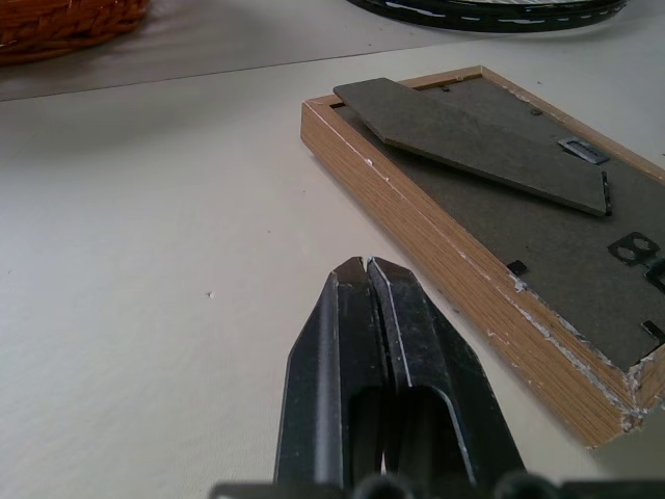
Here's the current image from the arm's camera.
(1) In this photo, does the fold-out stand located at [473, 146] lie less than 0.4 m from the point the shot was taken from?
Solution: Yes.
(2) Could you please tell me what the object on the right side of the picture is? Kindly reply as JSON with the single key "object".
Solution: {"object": "picture frame lying face down"}
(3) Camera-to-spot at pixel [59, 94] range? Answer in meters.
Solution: 0.228
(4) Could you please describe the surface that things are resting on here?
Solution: A plain, off-white flat surface
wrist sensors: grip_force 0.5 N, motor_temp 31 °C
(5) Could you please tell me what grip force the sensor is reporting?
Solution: 0.5 N
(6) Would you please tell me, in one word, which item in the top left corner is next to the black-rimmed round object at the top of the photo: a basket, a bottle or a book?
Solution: Basket
